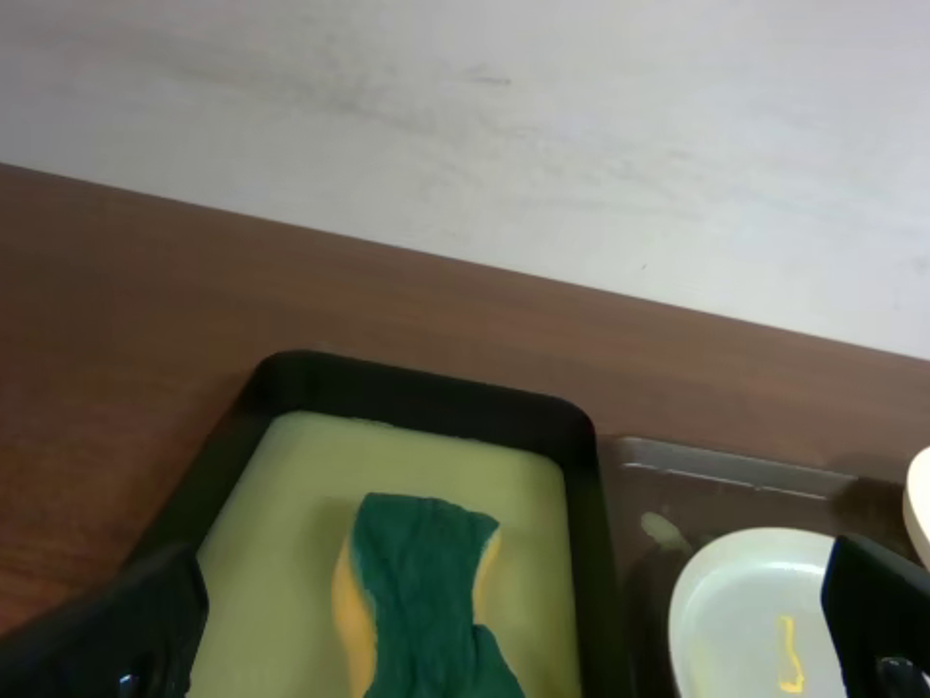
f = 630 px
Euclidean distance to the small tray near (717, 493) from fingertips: 33.2 cm.
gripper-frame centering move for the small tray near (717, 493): 12.6 cm to the right; 18.3 cm down.
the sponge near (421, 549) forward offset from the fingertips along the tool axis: 13.3 cm.
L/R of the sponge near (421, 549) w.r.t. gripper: Left.
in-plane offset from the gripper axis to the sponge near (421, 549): 4.1 cm to the left; 12.3 cm down.
